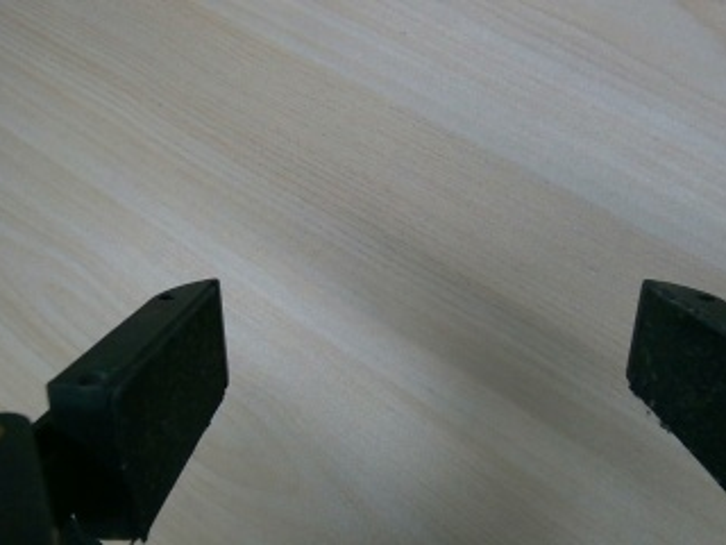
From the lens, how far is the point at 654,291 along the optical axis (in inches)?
3.35

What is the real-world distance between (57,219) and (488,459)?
0.186 metres

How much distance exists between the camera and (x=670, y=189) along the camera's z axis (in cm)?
14.4

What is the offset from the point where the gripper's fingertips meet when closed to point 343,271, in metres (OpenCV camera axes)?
(-0.020, -0.007, 0.057)

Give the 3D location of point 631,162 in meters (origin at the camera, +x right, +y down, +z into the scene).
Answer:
(0.083, -0.034, 0.147)

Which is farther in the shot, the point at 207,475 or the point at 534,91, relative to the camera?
the point at 207,475

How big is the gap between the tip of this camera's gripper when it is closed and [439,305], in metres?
0.050

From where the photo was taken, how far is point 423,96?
16.6 cm

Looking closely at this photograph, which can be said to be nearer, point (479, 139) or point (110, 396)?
point (110, 396)

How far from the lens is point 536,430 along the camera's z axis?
15.0 cm

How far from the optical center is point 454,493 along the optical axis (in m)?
0.155

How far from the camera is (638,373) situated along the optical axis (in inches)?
3.62

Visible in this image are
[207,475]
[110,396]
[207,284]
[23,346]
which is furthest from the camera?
[23,346]

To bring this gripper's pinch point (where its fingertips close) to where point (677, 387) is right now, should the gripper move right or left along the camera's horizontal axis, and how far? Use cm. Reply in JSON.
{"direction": "right", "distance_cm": 4.0}

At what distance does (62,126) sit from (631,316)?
0.732 ft

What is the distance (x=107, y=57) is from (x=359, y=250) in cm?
13.2

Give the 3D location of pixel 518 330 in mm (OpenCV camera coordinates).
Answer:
(49, 18, 153)

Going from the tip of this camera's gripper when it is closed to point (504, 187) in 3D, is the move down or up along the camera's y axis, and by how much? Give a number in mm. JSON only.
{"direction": "up", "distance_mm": 34}

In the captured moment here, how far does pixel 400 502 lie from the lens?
0.160m

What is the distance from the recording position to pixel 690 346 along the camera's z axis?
0.254 feet

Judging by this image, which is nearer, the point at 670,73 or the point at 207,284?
the point at 207,284

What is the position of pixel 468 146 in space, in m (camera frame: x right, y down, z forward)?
(0.035, -0.041, 0.161)

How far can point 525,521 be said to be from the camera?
14.9 cm

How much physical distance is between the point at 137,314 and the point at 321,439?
0.333ft

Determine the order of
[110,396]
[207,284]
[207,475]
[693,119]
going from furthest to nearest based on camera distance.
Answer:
[207,475], [693,119], [207,284], [110,396]

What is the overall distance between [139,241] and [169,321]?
0.413ft

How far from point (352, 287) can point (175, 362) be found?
0.095 meters
